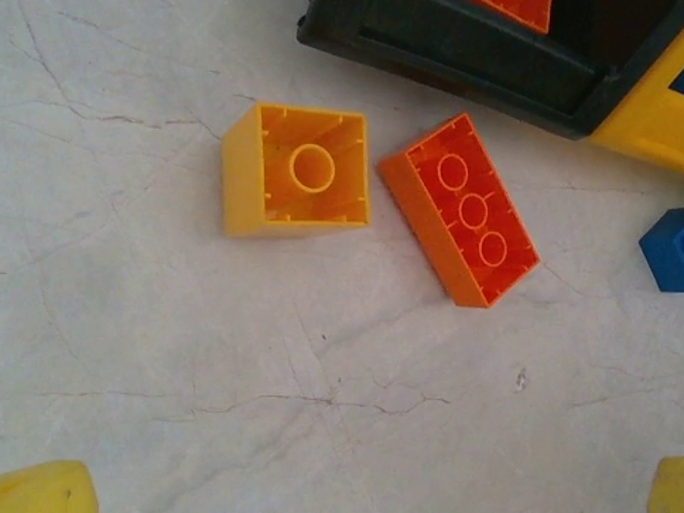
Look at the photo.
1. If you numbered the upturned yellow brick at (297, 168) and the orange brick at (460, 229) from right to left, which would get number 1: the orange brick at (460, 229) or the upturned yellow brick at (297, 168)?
the orange brick
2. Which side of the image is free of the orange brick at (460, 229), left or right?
left
